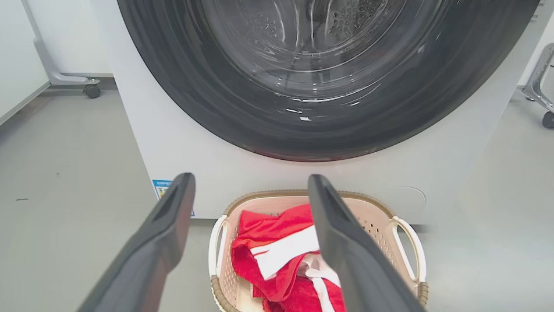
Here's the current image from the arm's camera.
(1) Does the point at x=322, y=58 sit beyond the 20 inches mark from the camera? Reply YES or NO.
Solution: NO.
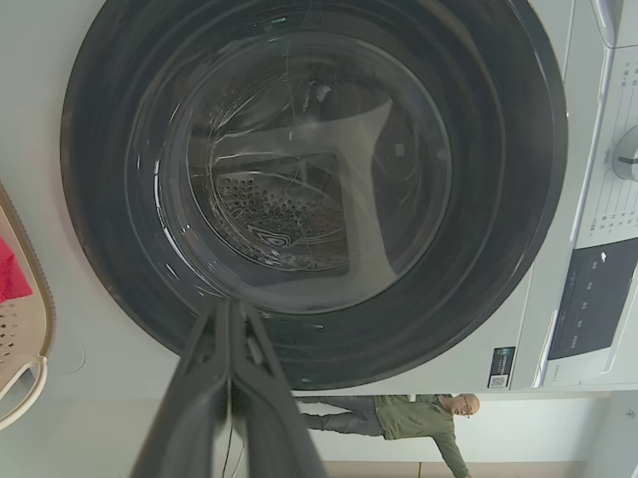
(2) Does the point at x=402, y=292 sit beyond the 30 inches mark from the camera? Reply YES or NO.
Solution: NO.
